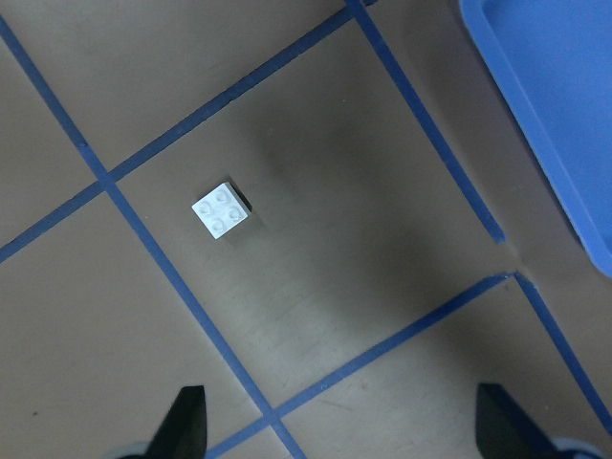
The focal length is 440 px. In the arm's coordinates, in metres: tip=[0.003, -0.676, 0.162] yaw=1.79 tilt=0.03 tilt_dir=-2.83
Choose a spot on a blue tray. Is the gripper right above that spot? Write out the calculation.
Blue tray: at (545, 48)
Spot straight below the gripper: (328, 291)
Error right in the picture ~ 0.152 m
Error up in the picture ~ 0.168 m
Picture right, in the arm's axes = (cos(yaw), sin(yaw)) = (cos(1.79), sin(1.79)) = (-0.217, 0.976)
Picture up, in the arm's axes = (-sin(yaw), cos(yaw)) = (-0.976, -0.217)
Move = error right * picture right + error up * picture up = 0.152 * (-0.217, 0.976) + 0.168 * (-0.976, -0.217) = (-0.197, 0.112) m
Goal = tip + move = (0.003, -0.676) + (-0.197, 0.112) = (-0.194, -0.564) m
Length of the move = sqrt((-0.197)**2 + 0.112**2) = 0.227 m
Lined up (within 0.02 m)? 0.227 >= 0.02, so no
